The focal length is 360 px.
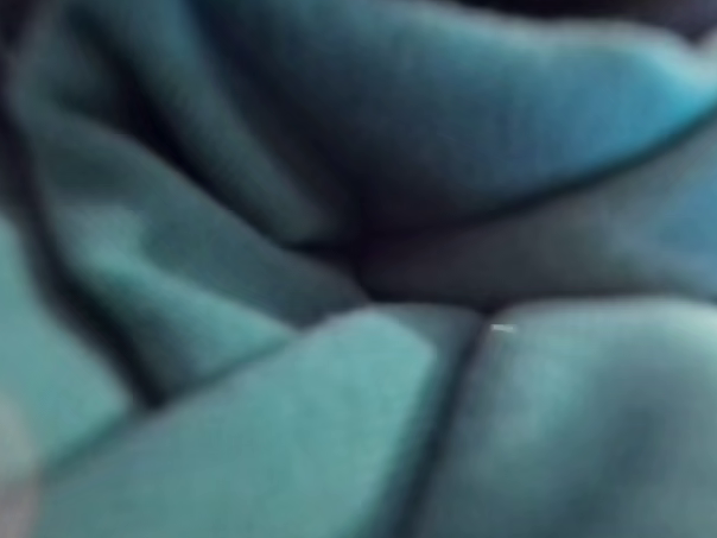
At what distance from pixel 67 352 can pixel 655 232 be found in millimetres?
103

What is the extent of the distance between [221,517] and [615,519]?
0.055m

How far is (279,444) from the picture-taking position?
5.3cm

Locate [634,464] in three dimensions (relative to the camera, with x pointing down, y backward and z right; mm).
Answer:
(27, -48, 39)

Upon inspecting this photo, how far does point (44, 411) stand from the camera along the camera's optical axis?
5.5cm

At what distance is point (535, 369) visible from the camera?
5.6 centimetres

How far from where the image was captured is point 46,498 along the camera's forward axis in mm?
49

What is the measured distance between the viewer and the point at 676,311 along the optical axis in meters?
0.047

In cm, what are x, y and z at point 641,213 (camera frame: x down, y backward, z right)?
(-0.8, -4.7, 3.8)

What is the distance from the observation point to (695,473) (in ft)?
0.141

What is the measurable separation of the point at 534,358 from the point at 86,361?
84mm

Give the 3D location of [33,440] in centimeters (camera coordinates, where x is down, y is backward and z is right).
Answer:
(2.5, -5.3, -4.8)

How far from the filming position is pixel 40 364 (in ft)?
0.226

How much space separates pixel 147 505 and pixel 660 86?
8.2cm

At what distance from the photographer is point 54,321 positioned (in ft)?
0.245

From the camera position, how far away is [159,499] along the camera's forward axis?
0.156 ft

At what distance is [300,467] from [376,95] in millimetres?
55
